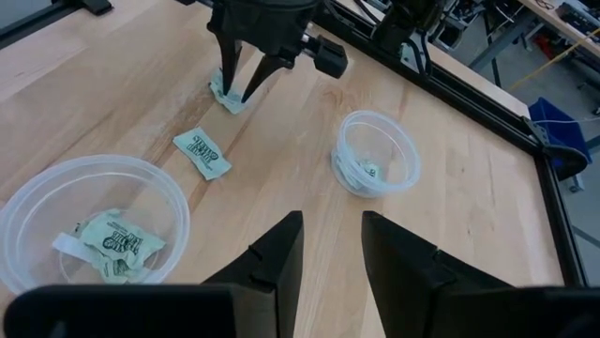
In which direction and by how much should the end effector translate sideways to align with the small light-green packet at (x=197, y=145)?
11.8 centimeters to the left.
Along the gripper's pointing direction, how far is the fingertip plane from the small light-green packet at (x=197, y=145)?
~20.2 centimeters.
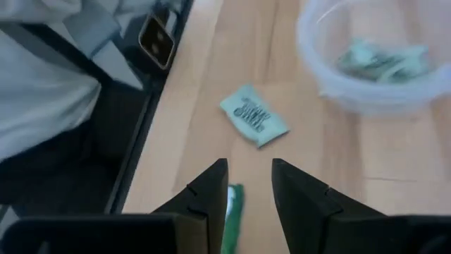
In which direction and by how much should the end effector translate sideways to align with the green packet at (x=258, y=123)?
1.5 centimeters to the right.
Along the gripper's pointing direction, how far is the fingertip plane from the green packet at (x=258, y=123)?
~8.0 centimeters.
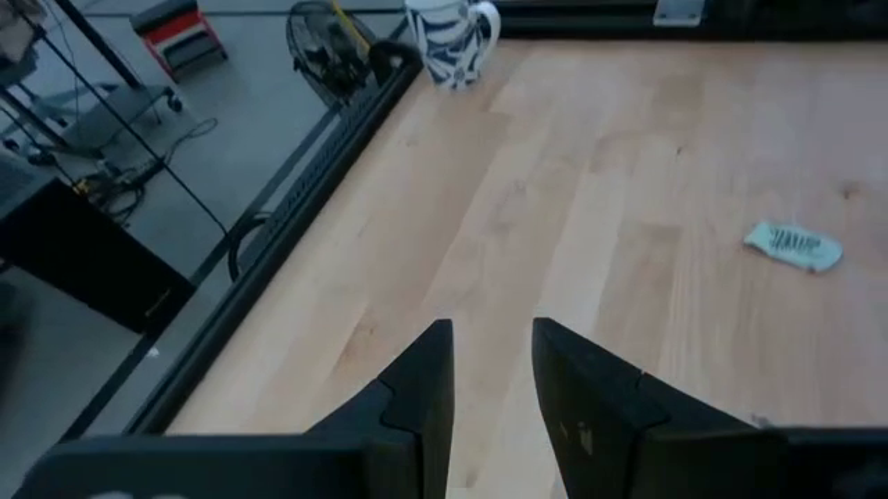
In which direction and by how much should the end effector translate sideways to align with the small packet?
25.7 centimeters to the right.
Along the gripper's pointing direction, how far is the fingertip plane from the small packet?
~21.5 centimeters.
